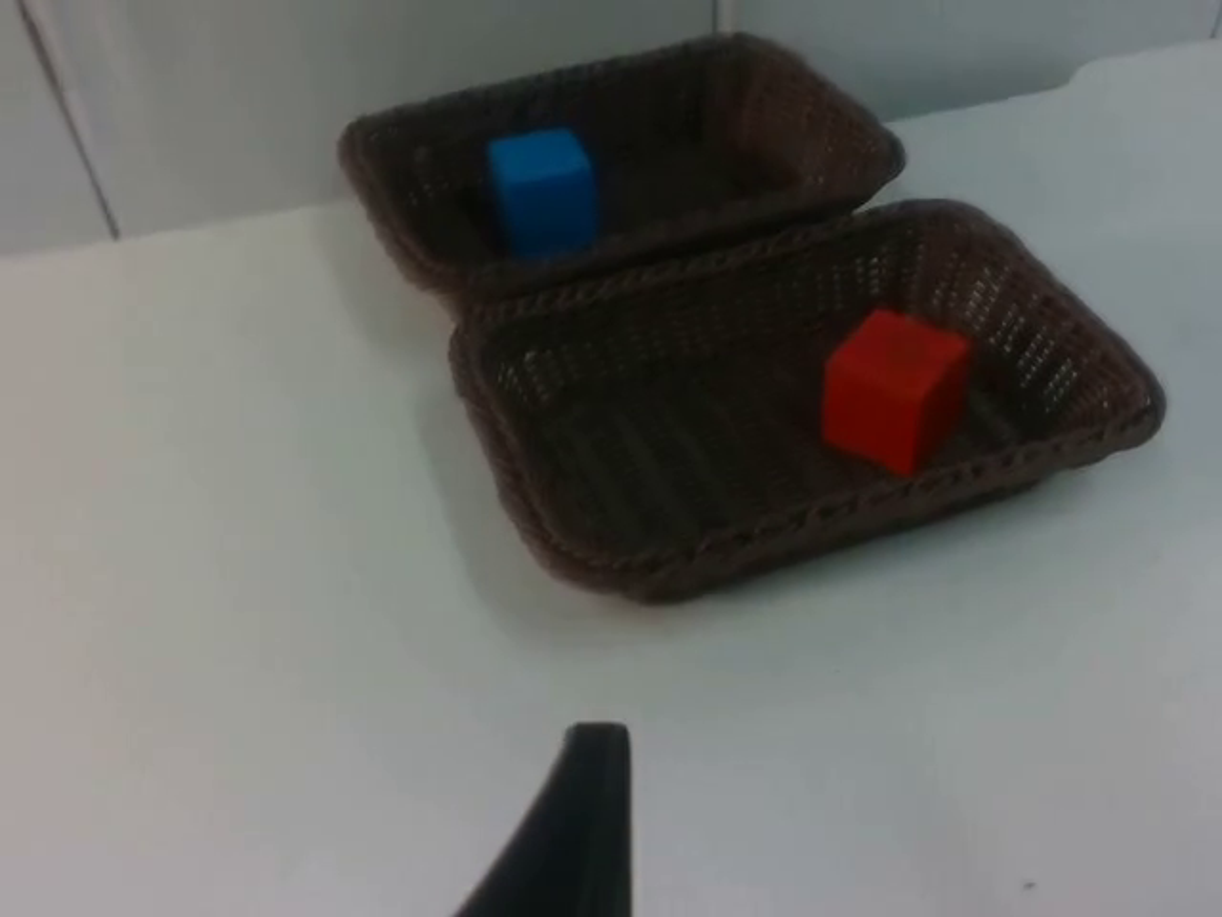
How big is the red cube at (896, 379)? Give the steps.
Physical size ≈ 6.9 cm
Endpoints: (862, 457), (922, 321)
Apparent size = √((922 − 862)² + (457 − 321)²) = 149 px
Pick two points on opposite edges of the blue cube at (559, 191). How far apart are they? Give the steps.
Physical size ≈ 5.8 cm
Endpoints: (494, 204), (596, 184)
Apparent size = √((596 − 494)² + (204 − 184)²) = 104 px
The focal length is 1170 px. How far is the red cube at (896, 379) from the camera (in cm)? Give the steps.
Distance = focal length × physical size ÷ apparent size = 1170 × 6.9 ÷ 149 = 54.2 cm
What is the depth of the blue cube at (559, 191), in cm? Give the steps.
Distance = focal length × physical size ÷ apparent size = 1170 × 5.8 ÷ 104 = 65.2 cm
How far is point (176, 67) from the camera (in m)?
0.678
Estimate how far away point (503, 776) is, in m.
0.463
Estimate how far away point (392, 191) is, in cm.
68.5
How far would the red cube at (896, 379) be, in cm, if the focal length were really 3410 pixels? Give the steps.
Distance = focal length × physical size ÷ apparent size = 3410 × 6.9 ÷ 149 = 157.9 cm
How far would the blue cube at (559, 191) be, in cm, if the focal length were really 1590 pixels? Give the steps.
Distance = focal length × physical size ÷ apparent size = 1590 × 5.8 ÷ 104 = 88.7 cm
